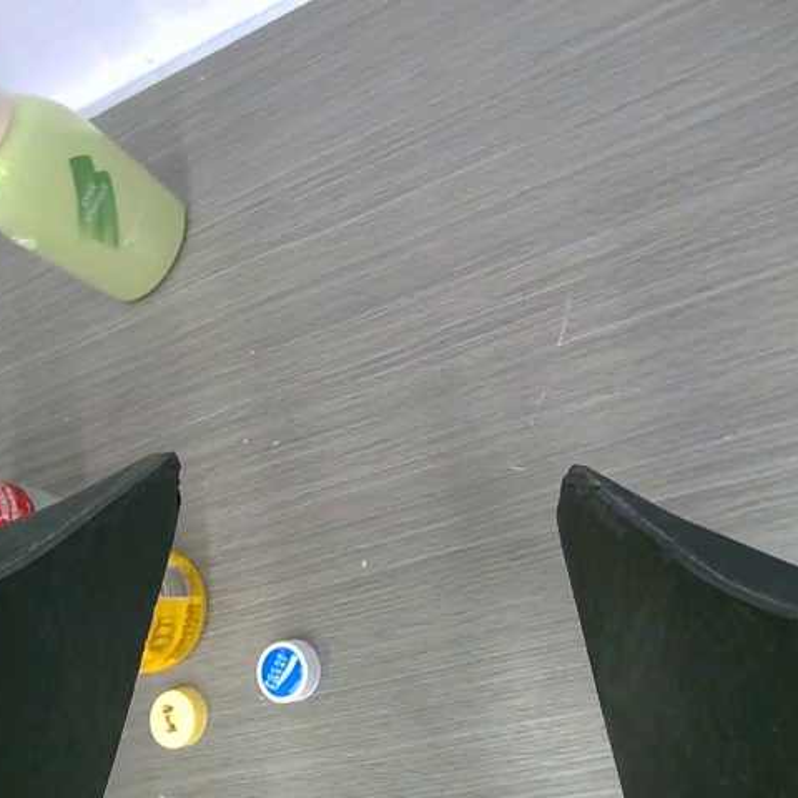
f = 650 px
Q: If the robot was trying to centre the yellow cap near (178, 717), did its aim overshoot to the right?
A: Yes
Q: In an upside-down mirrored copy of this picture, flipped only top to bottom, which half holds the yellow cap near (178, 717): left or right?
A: Left
